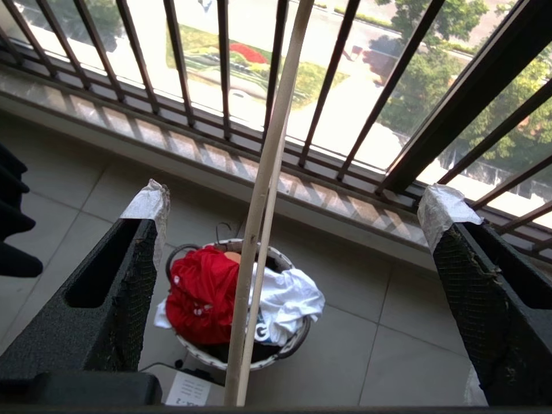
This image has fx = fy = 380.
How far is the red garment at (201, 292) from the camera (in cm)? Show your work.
Actual span ≈ 24.7 cm
Endpoints: (195, 342), (207, 246)
Apparent span = √((207 - 195)² + (342 - 246)²) = 97 px
Distance from the camera = focal length · actual span / apparent span = 380 · 24.7 / 97 = 96.8 cm
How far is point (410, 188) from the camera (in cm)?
115.1
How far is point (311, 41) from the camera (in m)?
0.77
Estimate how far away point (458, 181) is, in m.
1.03
